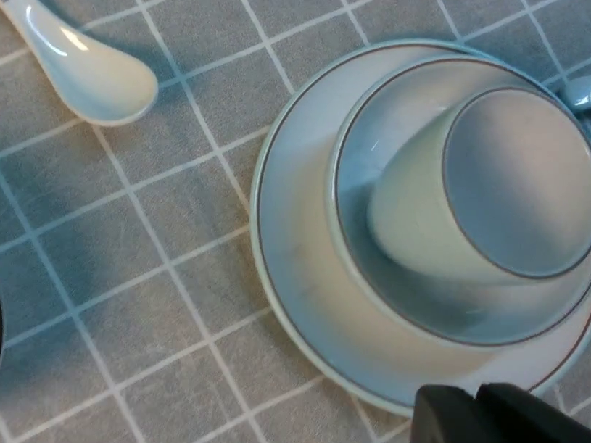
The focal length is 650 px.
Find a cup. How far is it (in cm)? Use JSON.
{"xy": [486, 201], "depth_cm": 23.4}
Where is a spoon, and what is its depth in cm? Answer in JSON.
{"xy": [106, 84], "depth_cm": 28.4}
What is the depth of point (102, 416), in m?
0.283
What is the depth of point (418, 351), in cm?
29.8
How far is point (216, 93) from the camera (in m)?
0.309
